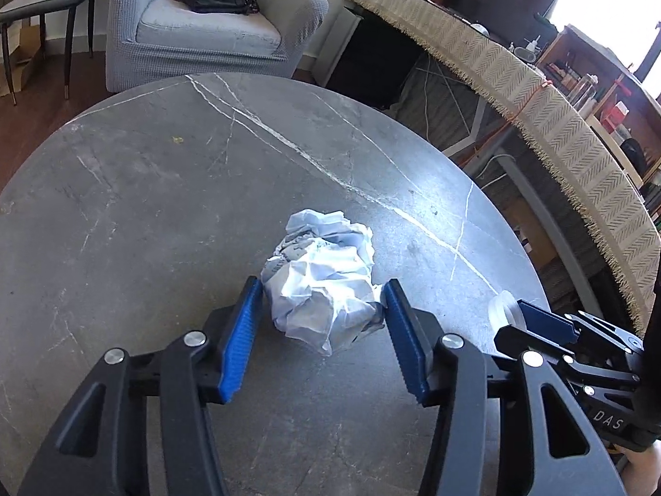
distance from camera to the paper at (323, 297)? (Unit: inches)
4 in
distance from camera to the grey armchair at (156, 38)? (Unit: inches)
25 in
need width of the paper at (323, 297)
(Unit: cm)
4 cm
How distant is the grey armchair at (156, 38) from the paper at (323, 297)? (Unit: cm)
91 cm
